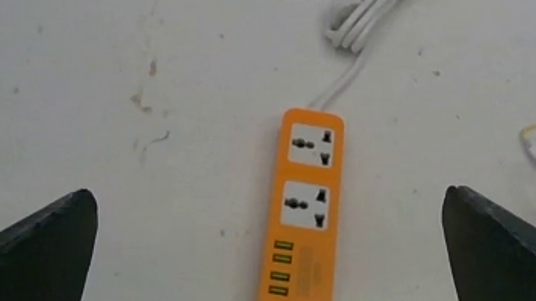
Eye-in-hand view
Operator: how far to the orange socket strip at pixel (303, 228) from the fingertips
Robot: 0.278 m
